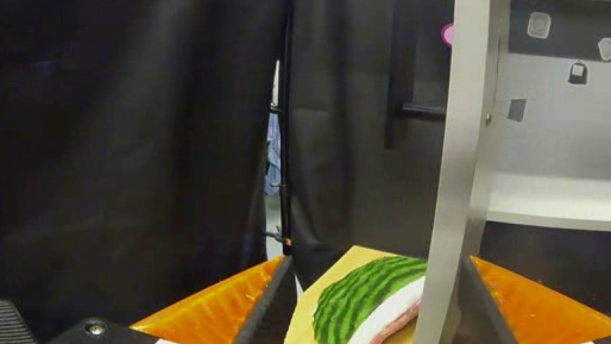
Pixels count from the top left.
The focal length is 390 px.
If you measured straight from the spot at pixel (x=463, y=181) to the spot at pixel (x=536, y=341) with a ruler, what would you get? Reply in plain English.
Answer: It's about 8.3 centimetres.
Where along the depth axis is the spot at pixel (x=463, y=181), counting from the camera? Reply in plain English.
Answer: Estimated at 14.7 centimetres.
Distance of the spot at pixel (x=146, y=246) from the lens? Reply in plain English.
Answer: About 56.8 centimetres from the camera.
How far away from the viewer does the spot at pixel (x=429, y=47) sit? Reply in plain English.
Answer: 66.7 centimetres.
